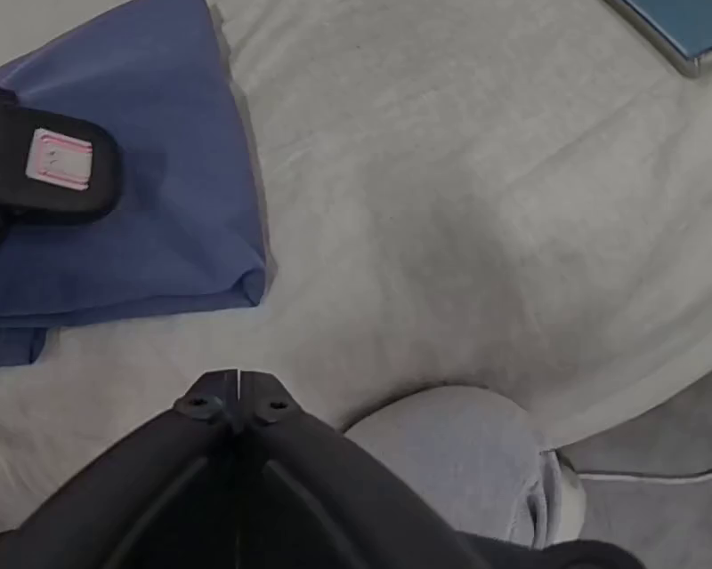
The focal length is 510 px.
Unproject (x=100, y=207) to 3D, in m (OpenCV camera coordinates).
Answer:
(-0.082, -0.023, 0.147)

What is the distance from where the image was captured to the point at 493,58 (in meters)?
0.219

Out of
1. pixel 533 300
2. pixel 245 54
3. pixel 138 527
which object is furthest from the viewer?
pixel 245 54

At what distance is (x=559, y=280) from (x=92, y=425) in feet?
0.660

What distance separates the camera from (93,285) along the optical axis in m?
0.175

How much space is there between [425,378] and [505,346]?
0.109 feet

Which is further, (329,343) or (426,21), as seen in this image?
(426,21)

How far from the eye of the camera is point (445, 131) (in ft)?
0.685

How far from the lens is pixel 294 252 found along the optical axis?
20.2 centimetres

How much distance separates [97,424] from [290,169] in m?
0.142

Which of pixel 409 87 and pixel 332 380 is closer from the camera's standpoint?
pixel 332 380

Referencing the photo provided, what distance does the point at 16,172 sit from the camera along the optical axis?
0.127 metres

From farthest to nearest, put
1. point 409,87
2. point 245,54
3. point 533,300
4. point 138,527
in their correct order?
point 245,54
point 409,87
point 533,300
point 138,527

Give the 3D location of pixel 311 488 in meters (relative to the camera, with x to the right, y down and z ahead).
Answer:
(-0.005, 0.030, 0.072)

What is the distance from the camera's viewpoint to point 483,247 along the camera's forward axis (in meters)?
0.194

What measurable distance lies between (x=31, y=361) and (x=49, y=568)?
191 millimetres

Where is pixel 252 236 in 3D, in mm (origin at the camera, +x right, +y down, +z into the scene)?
(-40, -18, 192)

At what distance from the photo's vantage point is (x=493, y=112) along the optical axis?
20.8cm

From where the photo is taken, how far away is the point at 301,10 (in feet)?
0.843

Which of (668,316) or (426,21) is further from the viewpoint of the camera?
(426,21)

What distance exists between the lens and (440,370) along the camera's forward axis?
20.4cm

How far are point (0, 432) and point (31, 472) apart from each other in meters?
0.025

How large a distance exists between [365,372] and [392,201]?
68 mm
